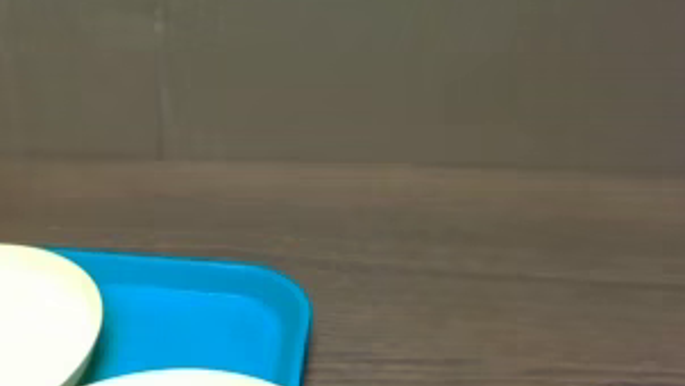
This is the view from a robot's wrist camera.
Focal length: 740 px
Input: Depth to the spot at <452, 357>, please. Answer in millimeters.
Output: Depth: 403 mm.
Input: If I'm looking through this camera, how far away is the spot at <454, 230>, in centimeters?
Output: Somewhere near 52.8 cm.
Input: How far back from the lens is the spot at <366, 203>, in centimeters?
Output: It's about 56.1 cm away.
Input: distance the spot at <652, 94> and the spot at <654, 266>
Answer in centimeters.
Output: Close to 16.2 cm.
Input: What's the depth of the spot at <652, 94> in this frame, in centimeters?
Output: 59.3 cm from the camera.
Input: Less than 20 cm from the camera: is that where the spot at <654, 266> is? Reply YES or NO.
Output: NO.
